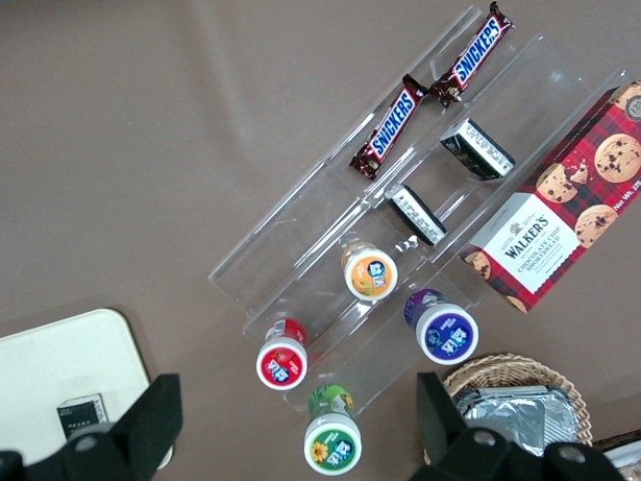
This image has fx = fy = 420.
### From the viewpoint of this shot, is the point at [131, 391] under 0.3 m away? True or false?
False.

### I want to know how far the point at [586, 203] is from the camera. I need it in m. Roughly is fine.
0.41 m.

### does the camera sit more than 1 m from the point at [157, 144]
True or false?
False.

### What's the depth of the point at [519, 410] in this frame? I need it in m. Roughly is fine.
0.52 m.

### Depth comparison between the point at [450, 17] and the point at [536, 246]: which is farther?
The point at [450, 17].

### How far off is the point at [526, 309] from whoever took this picture? I need it in m. Roughly is fine.
0.41 m.

